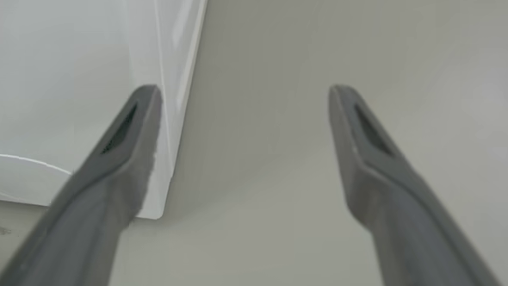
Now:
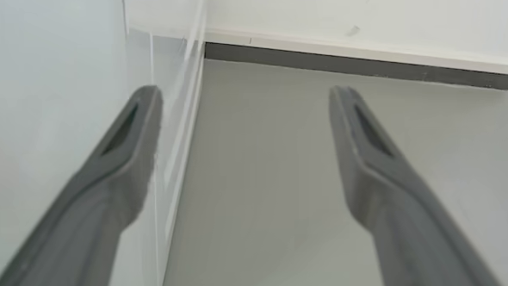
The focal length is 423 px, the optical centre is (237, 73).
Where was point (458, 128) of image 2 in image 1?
[506, 6]
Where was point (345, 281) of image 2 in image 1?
hidden
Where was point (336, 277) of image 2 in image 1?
hidden
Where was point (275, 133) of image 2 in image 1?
[298, 8]
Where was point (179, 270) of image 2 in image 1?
[192, 148]
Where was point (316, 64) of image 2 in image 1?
out of view
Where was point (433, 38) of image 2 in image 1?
out of view
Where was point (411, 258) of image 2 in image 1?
on the gripper
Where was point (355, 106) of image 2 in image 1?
on the gripper
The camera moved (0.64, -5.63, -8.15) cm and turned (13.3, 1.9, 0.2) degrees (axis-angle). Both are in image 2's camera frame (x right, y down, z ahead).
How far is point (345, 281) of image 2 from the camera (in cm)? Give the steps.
In image 1: hidden, so can't triangulate
Depth by eye: about 56.3 cm
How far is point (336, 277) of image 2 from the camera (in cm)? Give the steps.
In image 1: hidden, so can't triangulate
Depth by eye: about 56.6 cm
